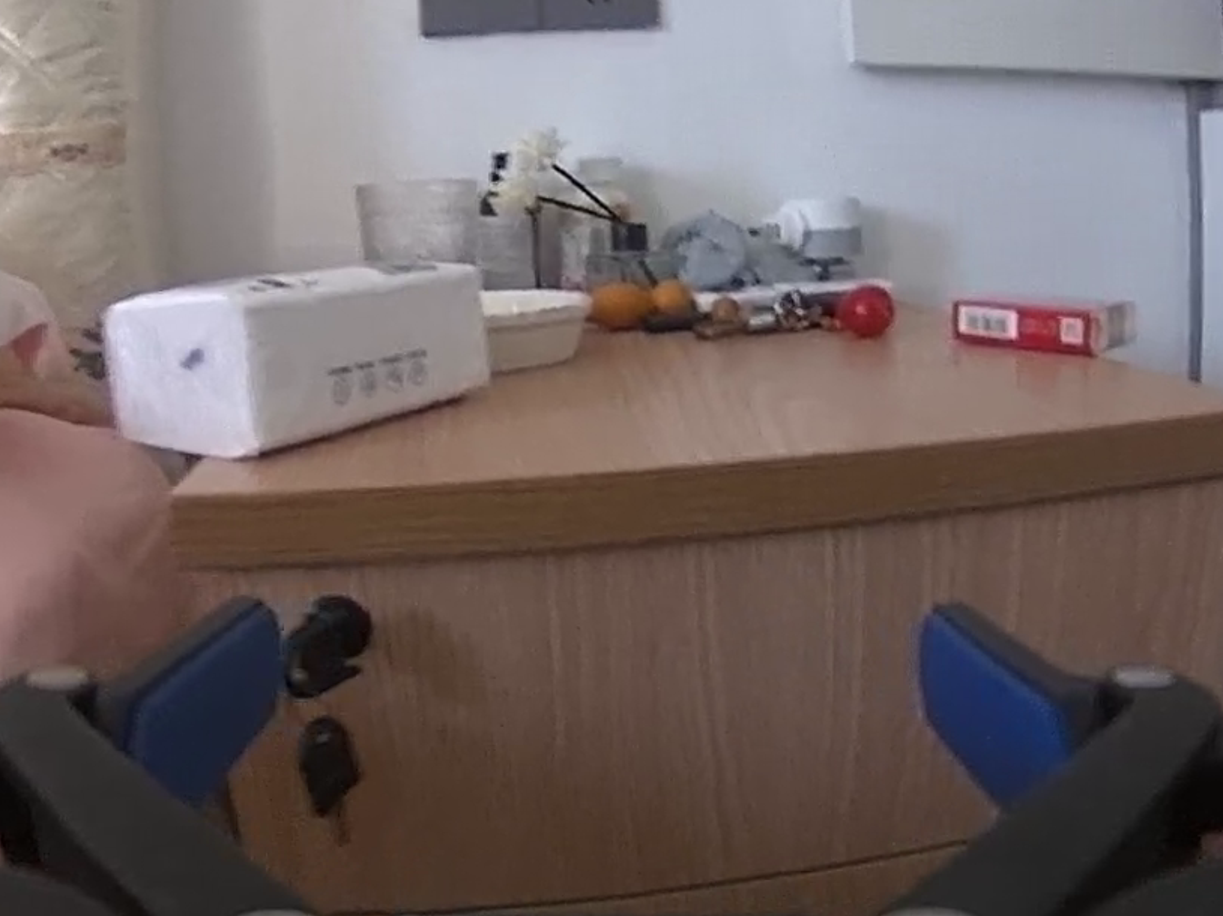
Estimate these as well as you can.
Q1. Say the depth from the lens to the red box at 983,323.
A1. ~0.559 meters.

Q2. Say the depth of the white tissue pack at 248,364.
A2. ~0.370 meters.

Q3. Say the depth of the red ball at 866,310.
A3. ~0.605 meters.

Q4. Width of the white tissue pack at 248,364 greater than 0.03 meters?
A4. Yes.

